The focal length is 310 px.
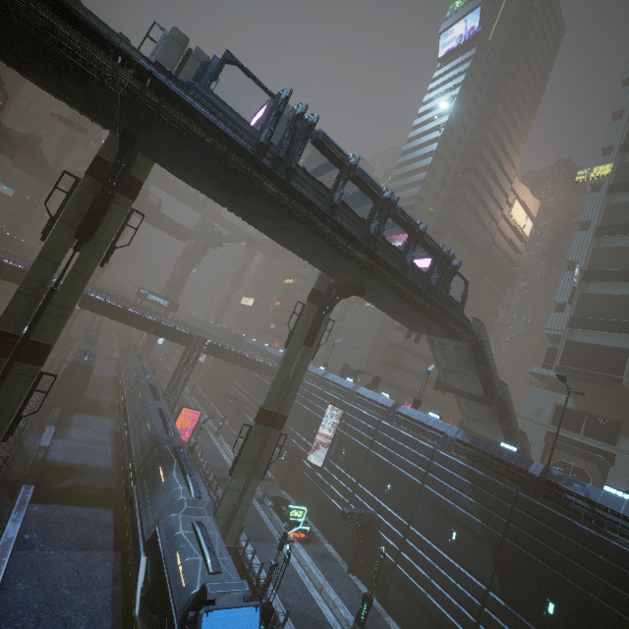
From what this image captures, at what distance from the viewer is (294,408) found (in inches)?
1610

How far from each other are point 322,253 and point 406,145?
55.4 metres

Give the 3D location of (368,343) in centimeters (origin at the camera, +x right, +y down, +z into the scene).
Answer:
(873, 473, 5128)

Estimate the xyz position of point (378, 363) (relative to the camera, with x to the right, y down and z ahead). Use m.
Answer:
(10.55, 7.98, 51.56)

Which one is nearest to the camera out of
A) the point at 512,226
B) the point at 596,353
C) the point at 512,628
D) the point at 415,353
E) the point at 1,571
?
the point at 1,571

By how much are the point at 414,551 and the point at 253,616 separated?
1552 cm

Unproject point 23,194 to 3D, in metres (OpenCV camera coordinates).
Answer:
(-73.89, -30.53, 79.75)

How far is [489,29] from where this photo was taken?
59062mm

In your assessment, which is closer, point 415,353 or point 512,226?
point 415,353

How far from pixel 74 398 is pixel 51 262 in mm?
26392

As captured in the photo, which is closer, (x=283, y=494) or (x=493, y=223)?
(x=283, y=494)

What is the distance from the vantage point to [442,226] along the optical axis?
53625 mm

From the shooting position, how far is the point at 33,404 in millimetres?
28297

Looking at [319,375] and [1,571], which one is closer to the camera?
[1,571]

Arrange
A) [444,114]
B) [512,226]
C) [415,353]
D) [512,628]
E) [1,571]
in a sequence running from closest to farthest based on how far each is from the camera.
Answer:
[1,571] < [512,628] < [415,353] < [444,114] < [512,226]

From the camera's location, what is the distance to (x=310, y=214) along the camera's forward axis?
1520 centimetres

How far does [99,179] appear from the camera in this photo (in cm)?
1505

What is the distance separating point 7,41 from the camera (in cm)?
1090

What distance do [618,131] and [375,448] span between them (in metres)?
54.6

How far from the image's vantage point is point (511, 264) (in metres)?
67.1

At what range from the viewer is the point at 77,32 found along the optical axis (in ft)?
32.9

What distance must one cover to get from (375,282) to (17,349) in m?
18.3

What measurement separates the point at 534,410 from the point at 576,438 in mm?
4659
